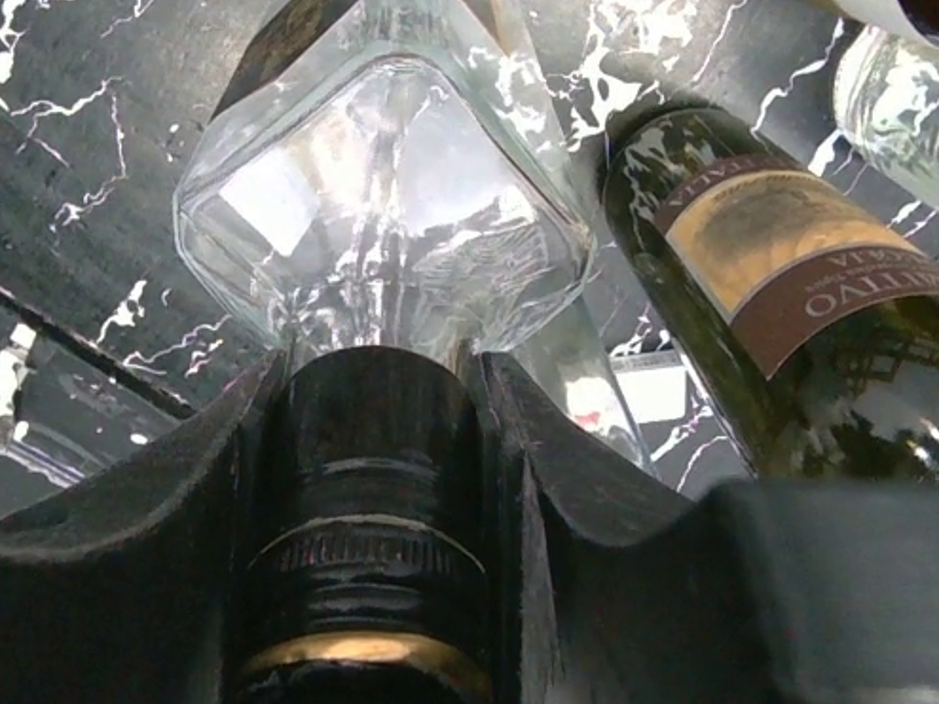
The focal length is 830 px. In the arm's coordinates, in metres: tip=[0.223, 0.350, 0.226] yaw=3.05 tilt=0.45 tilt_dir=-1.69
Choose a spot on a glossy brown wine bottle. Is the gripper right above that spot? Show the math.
Glossy brown wine bottle: pixel (879, 380)
Where the gripper would land: (386, 367)
Gap right in the picture ≈ 0.108 m
Gap up in the picture ≈ -0.020 m
Picture right, in the arm's axes = (cos(yaw), sin(yaw)) = (cos(3.05), sin(3.05)) = (-0.996, 0.091)
Picture up, in the arm's axes = (-sin(yaw), cos(yaw)) = (-0.091, -0.996)
Move = gap right × picture right + gap up × picture up = 0.108 × (-0.996, 0.091) + (-0.020) × (-0.091, -0.996) = (-0.106, 0.030) m
New position = tip + move = (0.223, 0.350) + (-0.106, 0.030) = (0.117, 0.380) m
Distance to move = √((-0.106)² + 0.030²) = 0.110 m
Lined up (within 0.02 m)? 0.110 ≥ 0.02, so no
